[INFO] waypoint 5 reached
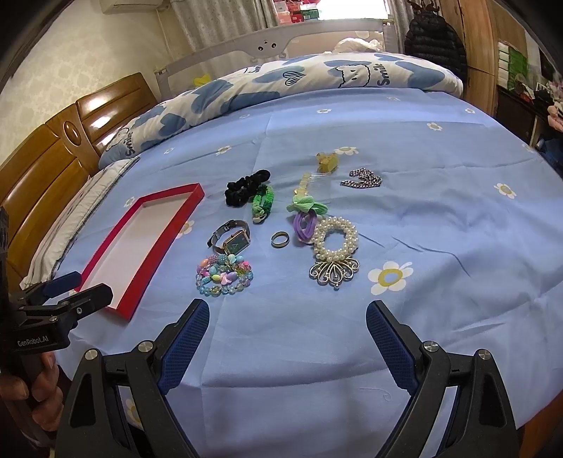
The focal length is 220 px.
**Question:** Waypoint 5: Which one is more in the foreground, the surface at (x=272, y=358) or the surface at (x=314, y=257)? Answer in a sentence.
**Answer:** The surface at (x=272, y=358) is nearer.

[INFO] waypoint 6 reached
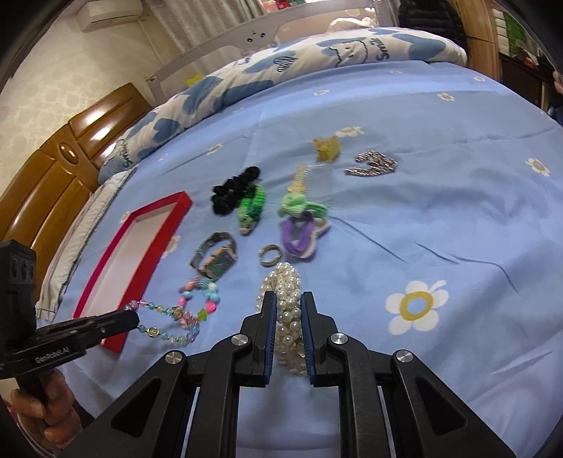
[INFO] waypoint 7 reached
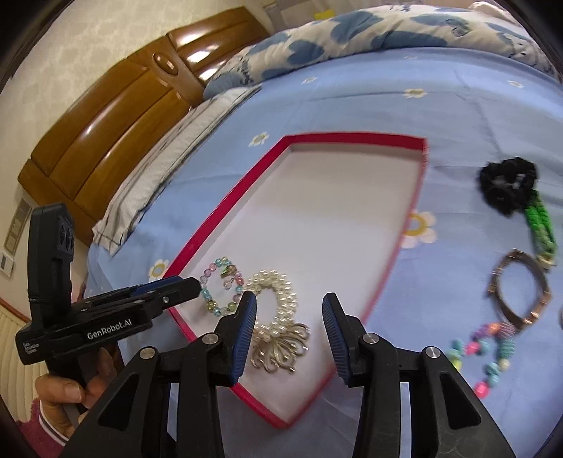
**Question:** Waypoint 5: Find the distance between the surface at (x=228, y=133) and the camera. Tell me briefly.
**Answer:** Roughly 63.4 cm from the viewpoint.

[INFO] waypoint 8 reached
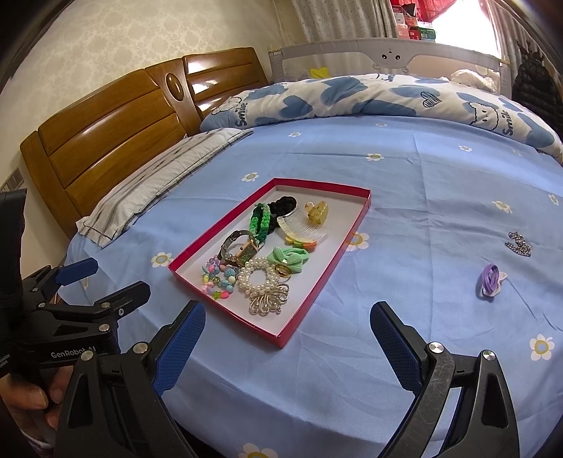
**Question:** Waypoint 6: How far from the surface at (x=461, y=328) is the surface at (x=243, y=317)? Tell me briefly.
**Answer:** roughly 17.3 cm

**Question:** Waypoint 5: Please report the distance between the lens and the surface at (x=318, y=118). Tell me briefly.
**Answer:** Close to 55.7 cm.

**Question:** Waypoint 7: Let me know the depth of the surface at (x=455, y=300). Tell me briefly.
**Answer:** Roughly 11.6 cm.

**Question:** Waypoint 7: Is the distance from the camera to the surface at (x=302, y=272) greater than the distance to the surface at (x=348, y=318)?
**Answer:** yes

